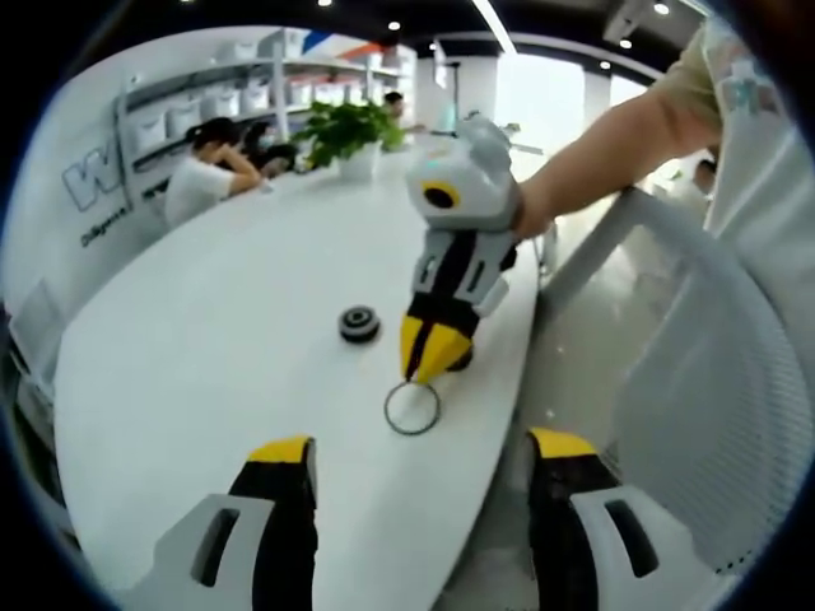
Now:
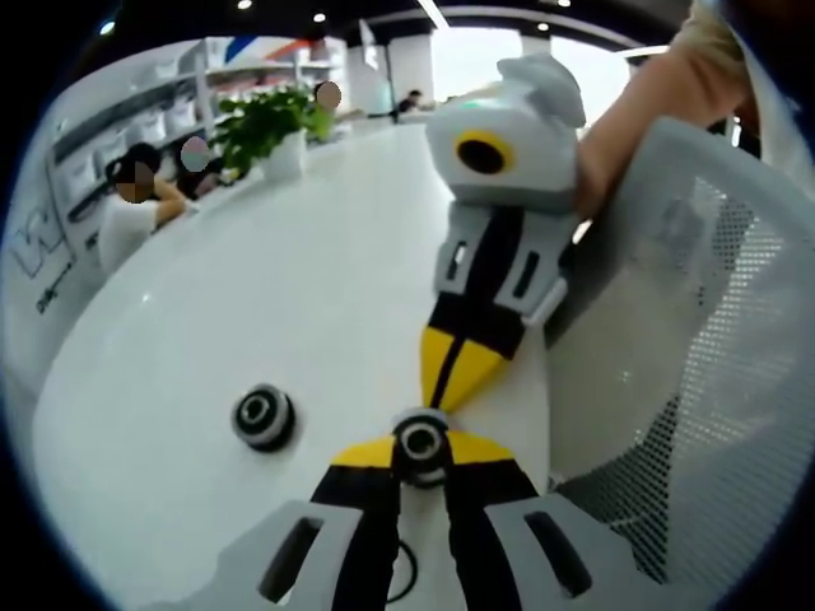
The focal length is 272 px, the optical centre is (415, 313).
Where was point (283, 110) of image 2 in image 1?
[367, 122]
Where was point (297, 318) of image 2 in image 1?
[380, 279]
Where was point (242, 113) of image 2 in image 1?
[328, 116]
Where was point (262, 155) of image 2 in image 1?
[343, 156]
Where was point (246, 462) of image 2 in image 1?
[338, 350]
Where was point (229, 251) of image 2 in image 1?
[317, 228]
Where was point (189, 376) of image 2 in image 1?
[290, 301]
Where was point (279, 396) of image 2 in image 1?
[373, 312]
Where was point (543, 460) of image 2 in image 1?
[518, 372]
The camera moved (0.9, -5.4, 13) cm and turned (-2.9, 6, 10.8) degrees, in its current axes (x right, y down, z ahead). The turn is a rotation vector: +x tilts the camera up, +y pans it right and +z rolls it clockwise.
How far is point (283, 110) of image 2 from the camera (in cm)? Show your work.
Same point in image 1: (367, 122)
Lens distortion: too large to triangulate
Depth by eye ≈ 47.0 cm
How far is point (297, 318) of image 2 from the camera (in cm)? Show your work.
Same point in image 1: (380, 279)
Lens distortion: too large to triangulate
Depth by eye ≈ 21.8 cm
